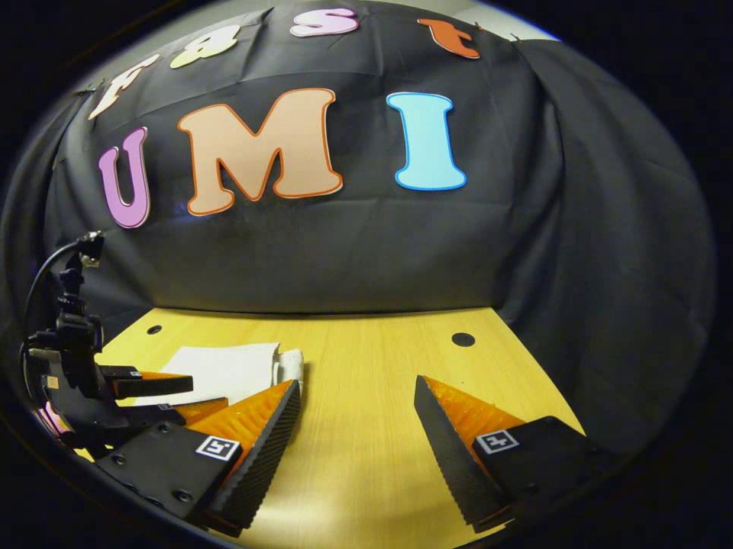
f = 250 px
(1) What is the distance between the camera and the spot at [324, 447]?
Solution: 26.5 cm
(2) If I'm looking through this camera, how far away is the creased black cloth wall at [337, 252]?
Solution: 54.9 cm
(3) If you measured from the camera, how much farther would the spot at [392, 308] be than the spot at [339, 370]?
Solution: 18.3 cm
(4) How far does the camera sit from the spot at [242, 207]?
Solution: 48.0 cm
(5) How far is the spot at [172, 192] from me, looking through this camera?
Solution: 42.2 cm
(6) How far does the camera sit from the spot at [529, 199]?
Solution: 52.1 cm
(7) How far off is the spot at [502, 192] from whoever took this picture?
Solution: 51.1 cm
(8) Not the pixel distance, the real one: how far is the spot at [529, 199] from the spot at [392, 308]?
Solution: 50.4 cm
